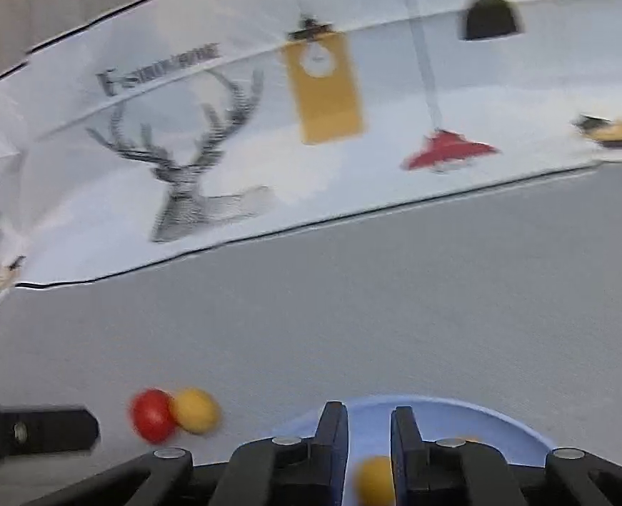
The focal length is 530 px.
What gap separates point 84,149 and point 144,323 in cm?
25.6

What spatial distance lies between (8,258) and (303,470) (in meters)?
0.583

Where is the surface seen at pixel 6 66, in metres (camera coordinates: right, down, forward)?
(-0.339, -0.208, 0.497)

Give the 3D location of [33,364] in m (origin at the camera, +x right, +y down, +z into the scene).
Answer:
(-0.228, 0.085, 0.387)

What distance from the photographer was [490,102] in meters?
0.470

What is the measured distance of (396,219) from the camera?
1.297 feet

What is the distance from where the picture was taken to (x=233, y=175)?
509mm

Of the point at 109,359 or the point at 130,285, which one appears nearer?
the point at 109,359

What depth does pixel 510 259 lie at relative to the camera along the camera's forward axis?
33.1 centimetres

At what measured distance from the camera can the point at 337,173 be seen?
0.464 metres

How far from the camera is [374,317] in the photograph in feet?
1.080

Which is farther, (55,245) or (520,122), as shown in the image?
(55,245)

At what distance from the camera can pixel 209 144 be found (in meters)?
0.535

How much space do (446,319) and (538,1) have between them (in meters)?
0.326

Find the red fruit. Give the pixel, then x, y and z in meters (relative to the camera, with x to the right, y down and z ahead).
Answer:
(153, 415), at (-0.096, 0.095, 0.300)

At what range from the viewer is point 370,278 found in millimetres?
356

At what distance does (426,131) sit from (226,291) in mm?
231

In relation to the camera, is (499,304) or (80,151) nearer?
(499,304)
